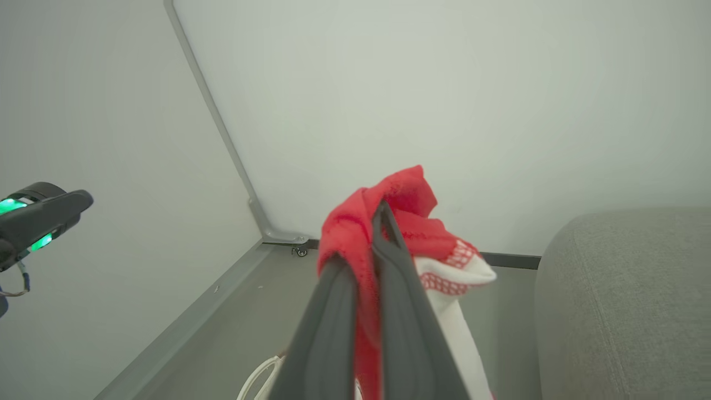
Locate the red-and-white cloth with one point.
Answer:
(355, 234)

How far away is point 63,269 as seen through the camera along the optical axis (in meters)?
0.599

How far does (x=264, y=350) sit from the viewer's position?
760 mm

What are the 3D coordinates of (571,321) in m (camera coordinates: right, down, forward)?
(0.259, 0.147, 0.323)

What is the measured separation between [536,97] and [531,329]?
20.20 inches

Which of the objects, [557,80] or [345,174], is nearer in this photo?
[557,80]

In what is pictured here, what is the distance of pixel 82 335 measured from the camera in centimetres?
62.3

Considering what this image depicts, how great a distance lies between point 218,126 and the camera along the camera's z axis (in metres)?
0.958

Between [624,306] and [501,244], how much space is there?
514 mm

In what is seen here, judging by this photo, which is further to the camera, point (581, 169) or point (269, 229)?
point (269, 229)

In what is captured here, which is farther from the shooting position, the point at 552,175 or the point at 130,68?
the point at 130,68

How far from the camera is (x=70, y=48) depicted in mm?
605

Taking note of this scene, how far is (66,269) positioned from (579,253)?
39.25 inches

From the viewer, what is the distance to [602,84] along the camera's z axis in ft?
1.676

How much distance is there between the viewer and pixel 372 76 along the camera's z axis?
690 mm

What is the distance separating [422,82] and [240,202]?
2.488 ft

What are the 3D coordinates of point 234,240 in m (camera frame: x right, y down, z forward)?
(-0.439, 0.153, 1.013)

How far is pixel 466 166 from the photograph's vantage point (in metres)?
0.706
